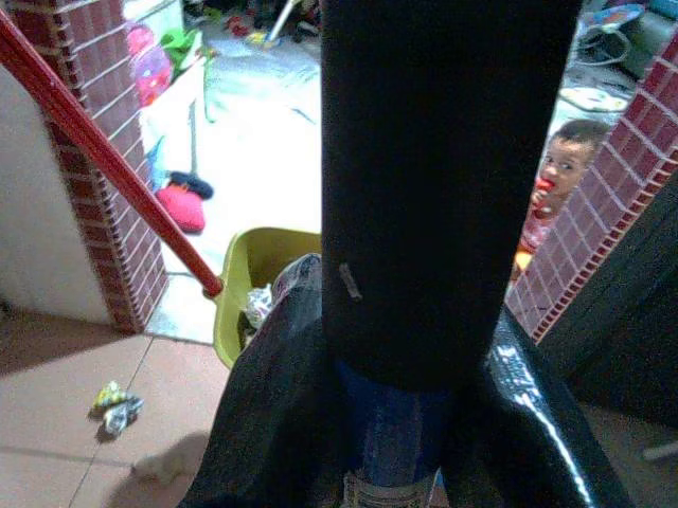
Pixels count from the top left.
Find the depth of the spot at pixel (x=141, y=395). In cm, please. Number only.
85.5
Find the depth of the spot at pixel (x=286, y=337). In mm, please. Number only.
64
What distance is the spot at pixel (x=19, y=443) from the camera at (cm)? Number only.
77.3
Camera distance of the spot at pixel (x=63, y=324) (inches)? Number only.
36.6
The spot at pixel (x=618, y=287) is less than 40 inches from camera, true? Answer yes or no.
Yes.
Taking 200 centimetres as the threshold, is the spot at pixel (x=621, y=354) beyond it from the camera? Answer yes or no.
No.
